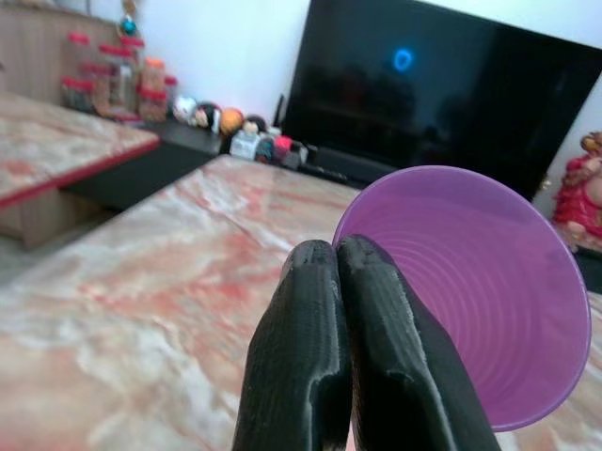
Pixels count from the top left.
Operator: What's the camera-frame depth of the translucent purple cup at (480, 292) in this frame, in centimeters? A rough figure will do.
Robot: Depth: 15 cm.
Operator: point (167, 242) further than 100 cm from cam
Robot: No
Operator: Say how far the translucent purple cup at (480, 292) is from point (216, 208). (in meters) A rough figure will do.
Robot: They're about 0.55 m apart.
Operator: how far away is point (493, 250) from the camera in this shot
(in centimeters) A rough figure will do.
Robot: It's about 14 cm away.
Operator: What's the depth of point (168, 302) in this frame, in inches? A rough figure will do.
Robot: 16 in, roughly.
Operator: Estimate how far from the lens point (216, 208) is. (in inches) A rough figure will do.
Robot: Roughly 26 in from the viewpoint.
